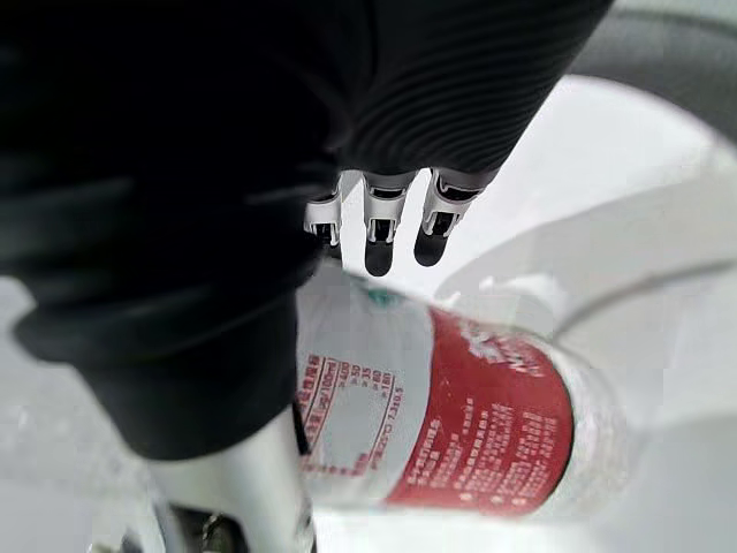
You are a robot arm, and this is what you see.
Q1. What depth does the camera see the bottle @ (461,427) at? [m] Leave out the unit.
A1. 0.085

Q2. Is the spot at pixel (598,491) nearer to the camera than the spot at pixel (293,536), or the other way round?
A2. spot at pixel (293,536)

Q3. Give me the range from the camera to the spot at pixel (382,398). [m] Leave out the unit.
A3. 0.078

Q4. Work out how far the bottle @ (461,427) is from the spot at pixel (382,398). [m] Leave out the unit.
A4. 0.023

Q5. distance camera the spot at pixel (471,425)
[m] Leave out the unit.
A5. 0.086

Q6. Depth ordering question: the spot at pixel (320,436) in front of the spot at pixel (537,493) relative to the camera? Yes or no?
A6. yes

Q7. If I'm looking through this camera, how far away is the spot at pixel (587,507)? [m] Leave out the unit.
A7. 0.104

